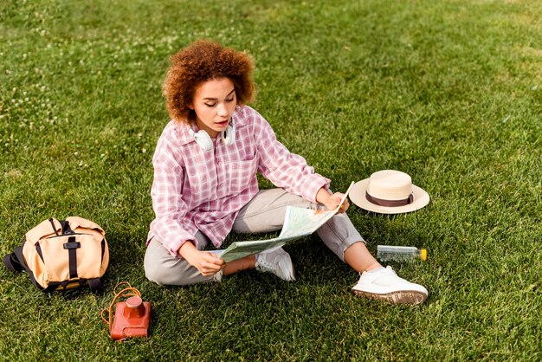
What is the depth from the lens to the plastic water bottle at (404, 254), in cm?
410.9
